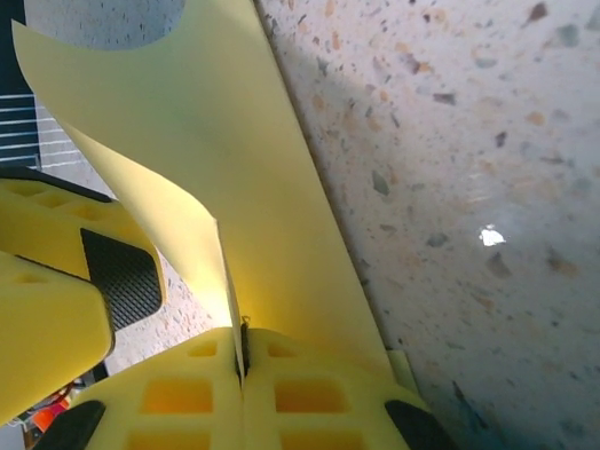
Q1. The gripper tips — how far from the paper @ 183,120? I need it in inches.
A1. 2.2 inches

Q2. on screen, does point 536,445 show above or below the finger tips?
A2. below

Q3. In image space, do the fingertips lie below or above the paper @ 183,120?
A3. below

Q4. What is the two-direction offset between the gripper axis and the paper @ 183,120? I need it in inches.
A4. left: 0.6 inches and up: 1.5 inches

